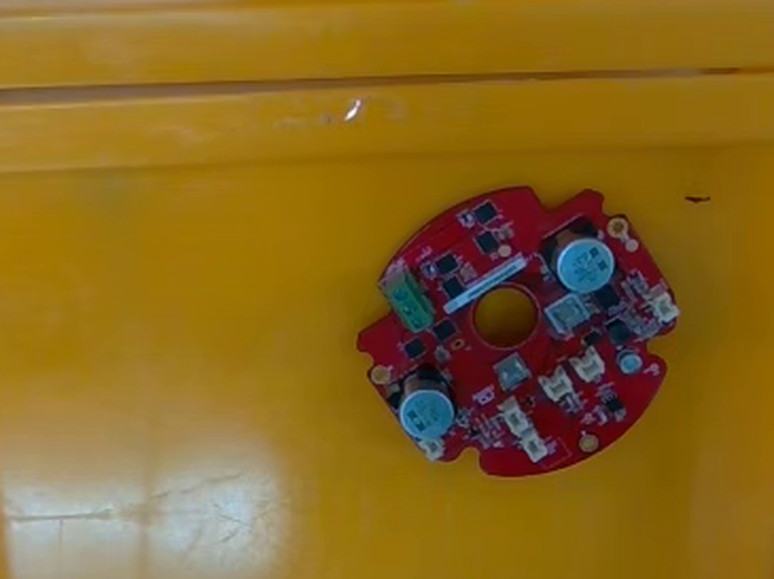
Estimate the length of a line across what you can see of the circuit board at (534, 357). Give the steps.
True size: about 9.1 cm
Endpoints: (445, 211), (593, 454)
Size in the image = sqrt((593 - 445)^2 + (454 - 211)^2) = 285 px
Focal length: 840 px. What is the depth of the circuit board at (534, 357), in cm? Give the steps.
Depth = focal length * true size / size in the image = 840 * 9.1 / 285 = 26.8 cm
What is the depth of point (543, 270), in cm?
24.7
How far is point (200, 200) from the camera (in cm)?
24.6
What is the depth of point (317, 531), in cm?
28.9
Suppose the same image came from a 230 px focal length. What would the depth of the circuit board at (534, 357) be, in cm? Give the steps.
Depth = focal length * true size / size in the image = 230 * 9.1 / 285 = 7.3 cm
